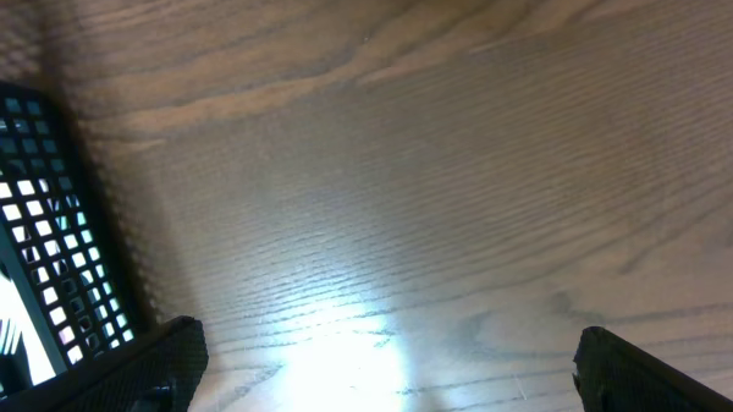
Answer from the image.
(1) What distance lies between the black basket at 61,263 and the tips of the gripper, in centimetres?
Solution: About 23.4 cm from the black basket at 61,263.
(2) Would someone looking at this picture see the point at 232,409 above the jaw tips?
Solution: No.
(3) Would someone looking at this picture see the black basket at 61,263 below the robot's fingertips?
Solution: No.
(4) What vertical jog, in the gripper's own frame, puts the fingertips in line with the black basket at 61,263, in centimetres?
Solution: Shift 5.4 cm down.
